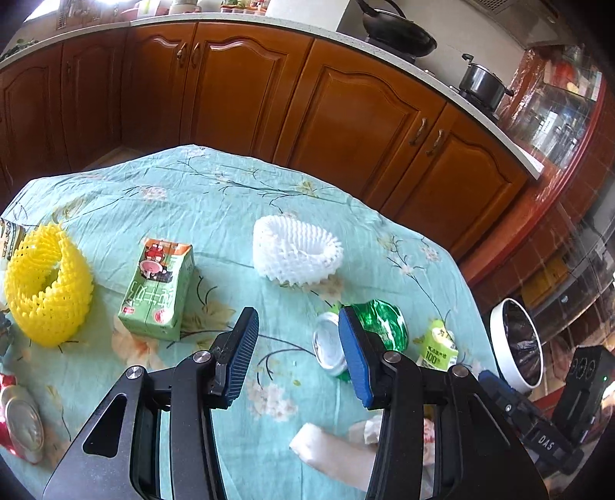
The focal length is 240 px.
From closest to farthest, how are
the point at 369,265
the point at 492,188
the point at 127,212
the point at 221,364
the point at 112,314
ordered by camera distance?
the point at 221,364 < the point at 112,314 < the point at 127,212 < the point at 369,265 < the point at 492,188

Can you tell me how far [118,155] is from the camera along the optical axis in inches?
36.49

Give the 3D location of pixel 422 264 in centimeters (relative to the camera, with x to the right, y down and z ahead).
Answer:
(20.5, 1.9, 34.5)

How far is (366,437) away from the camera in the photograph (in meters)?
0.16

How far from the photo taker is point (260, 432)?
0.14 metres

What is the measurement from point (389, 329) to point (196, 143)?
1006mm

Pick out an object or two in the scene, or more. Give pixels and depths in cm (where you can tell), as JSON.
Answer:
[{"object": "yellow foam net", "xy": [46, 285]}, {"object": "crushed green can", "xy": [379, 327]}, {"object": "crushed red can", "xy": [19, 419]}, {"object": "white foam net", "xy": [296, 250]}, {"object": "teal floral cloth", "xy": [215, 200], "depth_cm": 29.2}, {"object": "green milk carton", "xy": [158, 290], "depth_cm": 16.6}]

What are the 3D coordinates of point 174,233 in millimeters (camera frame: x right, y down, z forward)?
(-135, -21, 240)

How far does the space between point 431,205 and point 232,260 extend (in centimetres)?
81.3

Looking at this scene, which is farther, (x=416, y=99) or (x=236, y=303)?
(x=416, y=99)

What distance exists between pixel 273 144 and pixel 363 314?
765 millimetres

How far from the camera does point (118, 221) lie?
22.1cm

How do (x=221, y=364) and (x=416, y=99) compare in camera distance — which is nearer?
(x=221, y=364)

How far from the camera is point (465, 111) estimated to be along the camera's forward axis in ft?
1.66

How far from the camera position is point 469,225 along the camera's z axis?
0.77 m

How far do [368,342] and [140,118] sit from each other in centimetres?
126.7

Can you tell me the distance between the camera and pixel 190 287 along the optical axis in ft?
0.68

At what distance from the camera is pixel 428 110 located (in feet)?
1.83
